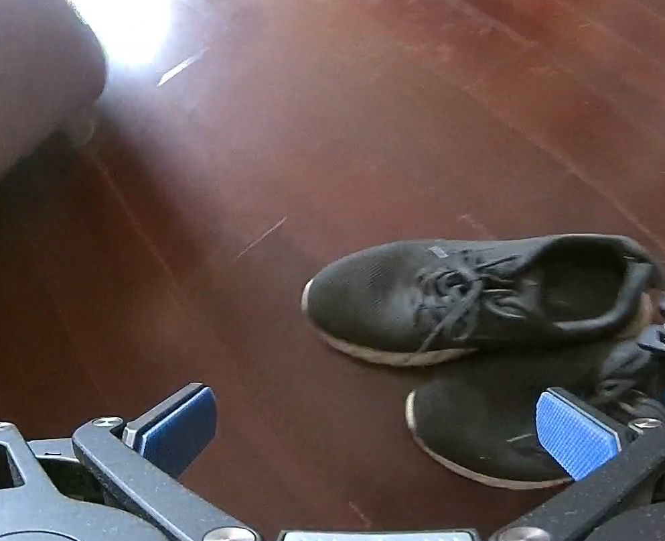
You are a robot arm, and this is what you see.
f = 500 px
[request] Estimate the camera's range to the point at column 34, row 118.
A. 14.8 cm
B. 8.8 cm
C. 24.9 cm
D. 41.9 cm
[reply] D
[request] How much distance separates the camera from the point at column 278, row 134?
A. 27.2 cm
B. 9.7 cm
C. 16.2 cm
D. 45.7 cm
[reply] D
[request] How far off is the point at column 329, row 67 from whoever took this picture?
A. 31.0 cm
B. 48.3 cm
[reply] B
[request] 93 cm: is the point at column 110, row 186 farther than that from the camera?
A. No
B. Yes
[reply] A
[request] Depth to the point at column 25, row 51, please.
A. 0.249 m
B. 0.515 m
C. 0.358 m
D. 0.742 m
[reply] C
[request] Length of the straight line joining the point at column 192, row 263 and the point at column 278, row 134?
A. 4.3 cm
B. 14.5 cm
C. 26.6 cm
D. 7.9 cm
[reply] B
